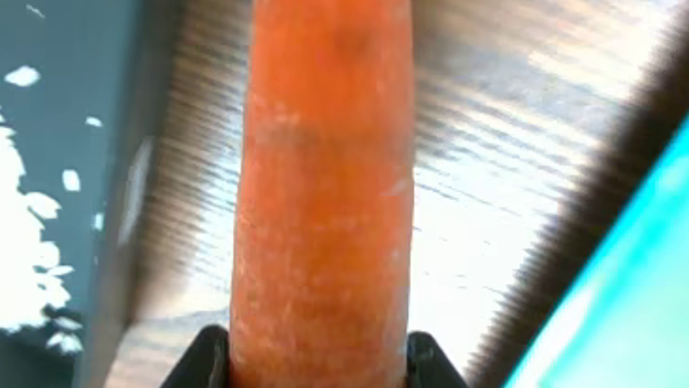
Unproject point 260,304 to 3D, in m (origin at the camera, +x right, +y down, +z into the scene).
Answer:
(-0.009, 0.012, 0.069)

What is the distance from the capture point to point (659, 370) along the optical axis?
15.8 centimetres

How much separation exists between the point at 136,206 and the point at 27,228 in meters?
0.04

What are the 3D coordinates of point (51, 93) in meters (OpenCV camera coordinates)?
(-0.070, -0.024, 0.141)

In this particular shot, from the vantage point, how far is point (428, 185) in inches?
5.65

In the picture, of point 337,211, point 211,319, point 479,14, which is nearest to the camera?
point 337,211

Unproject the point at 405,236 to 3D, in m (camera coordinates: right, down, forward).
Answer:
(0.007, 0.005, 0.073)

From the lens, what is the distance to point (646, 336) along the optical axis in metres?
0.15

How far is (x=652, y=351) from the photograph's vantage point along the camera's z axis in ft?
0.51

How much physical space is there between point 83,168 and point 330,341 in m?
0.11

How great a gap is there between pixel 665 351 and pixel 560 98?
7.2 centimetres

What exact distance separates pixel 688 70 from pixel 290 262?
9.6 centimetres

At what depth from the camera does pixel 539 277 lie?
151mm

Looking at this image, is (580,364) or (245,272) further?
(580,364)

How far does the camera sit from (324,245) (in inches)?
2.65

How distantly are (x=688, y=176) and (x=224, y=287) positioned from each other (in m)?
0.12

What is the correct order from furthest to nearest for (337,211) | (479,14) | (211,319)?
(211,319) > (479,14) > (337,211)

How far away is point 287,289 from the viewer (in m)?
0.07

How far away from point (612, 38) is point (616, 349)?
0.08 metres

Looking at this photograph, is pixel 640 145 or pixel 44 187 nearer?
pixel 640 145

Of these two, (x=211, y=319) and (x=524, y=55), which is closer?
(x=524, y=55)

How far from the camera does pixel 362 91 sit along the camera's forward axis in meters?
0.07

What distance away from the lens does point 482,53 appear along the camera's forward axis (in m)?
0.12
